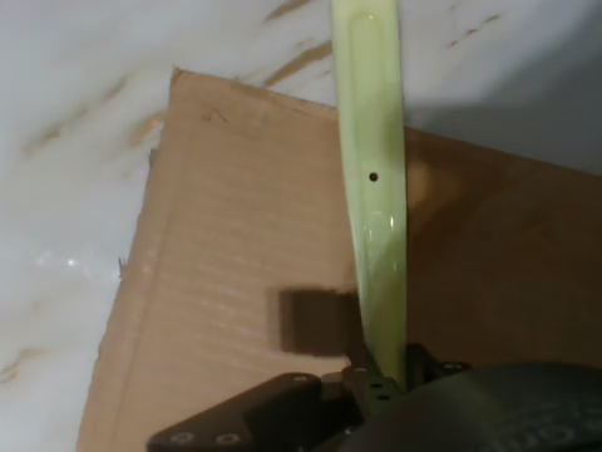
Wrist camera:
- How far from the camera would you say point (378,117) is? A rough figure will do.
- 20 cm.
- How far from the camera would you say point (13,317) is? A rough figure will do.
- 28 cm.
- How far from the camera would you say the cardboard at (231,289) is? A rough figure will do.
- 28 cm.
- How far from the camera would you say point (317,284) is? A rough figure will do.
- 28 cm.
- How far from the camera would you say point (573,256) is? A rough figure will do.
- 29 cm.
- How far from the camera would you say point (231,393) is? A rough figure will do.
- 28 cm.
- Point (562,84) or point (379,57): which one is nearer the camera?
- Point (379,57).
